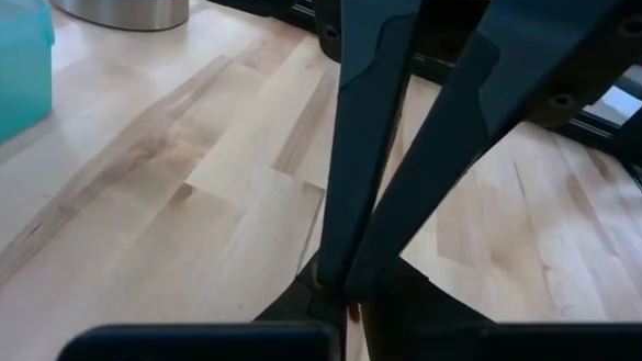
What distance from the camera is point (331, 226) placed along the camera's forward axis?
6.7 cm

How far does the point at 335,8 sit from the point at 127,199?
0.550 ft

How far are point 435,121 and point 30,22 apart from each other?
0.741 feet

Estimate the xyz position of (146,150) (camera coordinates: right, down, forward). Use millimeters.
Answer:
(-115, -19, 233)

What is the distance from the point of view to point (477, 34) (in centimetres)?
6.5

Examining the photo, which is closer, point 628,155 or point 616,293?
point 616,293

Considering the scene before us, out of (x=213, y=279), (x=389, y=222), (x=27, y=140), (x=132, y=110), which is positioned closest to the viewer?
(x=389, y=222)

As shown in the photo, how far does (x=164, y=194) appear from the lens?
212 millimetres

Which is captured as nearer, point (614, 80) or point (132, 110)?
point (614, 80)

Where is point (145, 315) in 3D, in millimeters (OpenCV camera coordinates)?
(-81, 62, 160)

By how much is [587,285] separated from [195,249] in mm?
287

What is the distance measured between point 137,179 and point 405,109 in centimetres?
28.5

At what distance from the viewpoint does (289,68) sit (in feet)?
1.242

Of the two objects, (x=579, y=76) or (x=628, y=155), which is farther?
(x=628, y=155)

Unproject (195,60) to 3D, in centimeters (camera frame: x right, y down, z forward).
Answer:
(-11.7, -11.2, 33.3)

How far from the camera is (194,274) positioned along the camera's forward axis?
0.182 meters

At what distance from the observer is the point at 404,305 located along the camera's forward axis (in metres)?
0.064

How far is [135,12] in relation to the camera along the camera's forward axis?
0.328 metres

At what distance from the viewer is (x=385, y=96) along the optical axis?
6.7 centimetres

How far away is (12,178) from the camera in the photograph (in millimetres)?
189

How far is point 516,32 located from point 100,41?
0.347 meters

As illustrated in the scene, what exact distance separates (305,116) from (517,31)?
0.867 ft

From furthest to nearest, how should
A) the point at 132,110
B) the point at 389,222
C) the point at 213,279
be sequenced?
the point at 132,110 → the point at 213,279 → the point at 389,222
